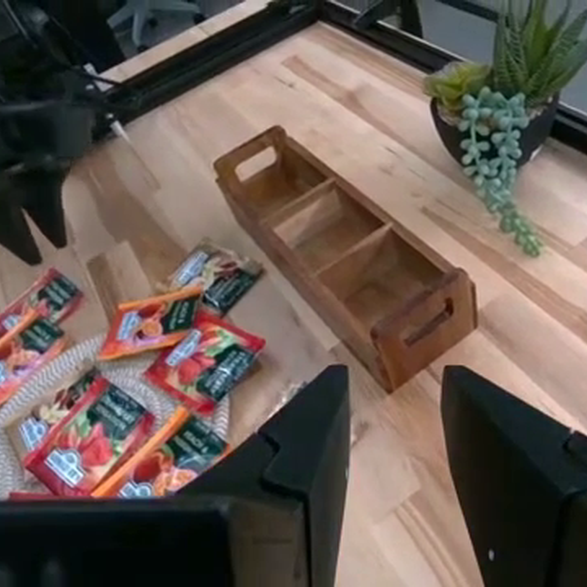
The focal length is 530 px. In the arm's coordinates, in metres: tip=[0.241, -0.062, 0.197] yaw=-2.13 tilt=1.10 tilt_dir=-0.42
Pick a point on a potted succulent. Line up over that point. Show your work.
Potted succulent: pixel (494, 100)
Going straight down, the gripper lands: below the image
Gap right in the image ≈ 0.062 m
Gap up in the image ≈ 0.305 m
Image right, in the arm's axes = (cos(yaw), sin(yaw)) = (cos(-2.13), sin(-2.13)) = (-0.531, -0.848)
Image up, in the arm's axes = (-sin(yaw), cos(yaw)) = (0.848, -0.531)
Move = gap right × image right + gap up × image up = 0.062 × (-0.531, -0.848) + 0.305 × (0.848, -0.531) = (0.226, -0.215) m
Target = tip + move = (0.241, -0.062) + (0.226, -0.215) = (0.467, -0.277) m
Distance to move = √(0.226² + (-0.215)²) = 0.312 m
Lined up before the move (within 0.02 m)? 0.312 ≥ 0.02, so no
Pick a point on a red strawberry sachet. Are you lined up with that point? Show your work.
Red strawberry sachet: pixel (198, 372)
Going straight down, the gripper lands: below the image
Gap right in the image ≈ -0.176 m
Gap up in the image ≈ 0.146 m
Image right, in the arm's axes = (cos(yaw), sin(yaw)) = (cos(-2.13), sin(-2.13)) = (-0.531, -0.848)
Image up, in the arm's axes = (-sin(yaw), cos(yaw)) = (0.848, -0.531)
Move = gap right × image right + gap up × image up = -0.176 × (-0.531, -0.848) + 0.146 × (0.848, -0.531) = (0.217, 0.072) m
Target = tip + move = (0.241, -0.062) + (0.217, 0.072) = (0.458, 0.010) m
Distance to move = √(0.217² + 0.072²) = 0.229 m
Lined up (within 0.02 m)? 0.229 ≥ 0.02, so no
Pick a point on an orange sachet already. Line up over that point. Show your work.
Orange sachet already: pixel (154, 320)
Going straight down, the gripper lands: below the image
Gap right in the image ≈ -0.225 m
Gap up in the image ≈ 0.201 m
Image right, in the arm's axes = (cos(yaw), sin(yaw)) = (cos(-2.13), sin(-2.13)) = (-0.531, -0.848)
Image up, in the arm's axes = (-sin(yaw), cos(yaw)) = (0.848, -0.531)
Move = gap right × image right + gap up × image up = -0.225 × (-0.531, -0.848) + 0.201 × (0.848, -0.531) = (0.290, 0.084) m
Target = tip + move = (0.241, -0.062) + (0.290, 0.084) = (0.531, 0.022) m
Distance to move = √(0.290² + 0.084²) = 0.302 m
Lined up before the move (within 0.02 m)? 0.302 ≥ 0.02, so no
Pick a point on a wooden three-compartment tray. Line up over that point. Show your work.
Wooden three-compartment tray: pixel (403, 274)
Going straight down, the gripper lands: below the image
Gap right in the image ≈ -0.025 m
Gap up in the image ≈ 0.208 m
Image right, in the arm's axes = (cos(yaw), sin(yaw)) = (cos(-2.13), sin(-2.13)) = (-0.531, -0.848)
Image up, in the arm's axes = (-sin(yaw), cos(yaw)) = (0.848, -0.531)
Move = gap right × image right + gap up × image up = -0.025 × (-0.531, -0.848) + 0.208 × (0.848, -0.531) = (0.190, -0.089) m
Target = tip + move = (0.241, -0.062) + (0.190, -0.089) = (0.431, -0.151) m
Distance to move = √(0.190² + (-0.089)²) = 0.210 m
Lined up before the move (within 0.02 m)? 0.210 ≥ 0.02, so no
